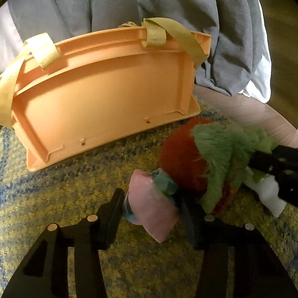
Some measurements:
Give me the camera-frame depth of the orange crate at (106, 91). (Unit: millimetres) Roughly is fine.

144 millimetres

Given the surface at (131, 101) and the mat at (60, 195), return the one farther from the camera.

The surface at (131, 101)

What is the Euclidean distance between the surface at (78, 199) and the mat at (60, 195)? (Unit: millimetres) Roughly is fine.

27 millimetres

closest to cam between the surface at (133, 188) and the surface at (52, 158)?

The surface at (133, 188)

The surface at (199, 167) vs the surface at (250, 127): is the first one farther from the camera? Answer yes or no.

No

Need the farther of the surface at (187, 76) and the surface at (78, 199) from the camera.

The surface at (187, 76)

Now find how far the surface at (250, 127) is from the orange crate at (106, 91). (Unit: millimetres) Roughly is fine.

260 millimetres

